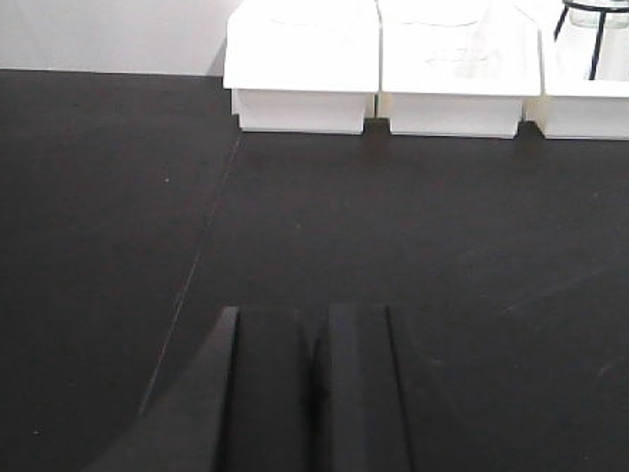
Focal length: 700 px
Q: what is distance between the black stand at [598, 43] and the spot at pixel [596, 348]
Measure in inches. Tell me briefly.
A: Around 16 in, point to point.
Q: Measure the straight-line distance from the spot at pixel [153, 281] to the spot at pixel [289, 419]. Measure in inches. Tell me briefly.
A: approx 15 in
Q: distance from camera to the black stand at [598, 43]? Measure in inches. Tell me briefly.
A: Close to 27 in.
Q: between the spot at pixel [153, 281] and the spot at pixel [506, 43] which is further from camera
Tell me briefly.
A: The spot at pixel [506, 43] lies farther out.
Q: Which object lies further away from the lens, the spot at pixel [596, 348] or the spot at pixel [289, 419]? Tell me briefly.
A: The spot at pixel [596, 348] is further away.
Q: Do you think the spot at pixel [142, 37] or the spot at pixel [290, 388] is closer to the camera? Tell me briefly.
A: Pretty sure it's the spot at pixel [290, 388].
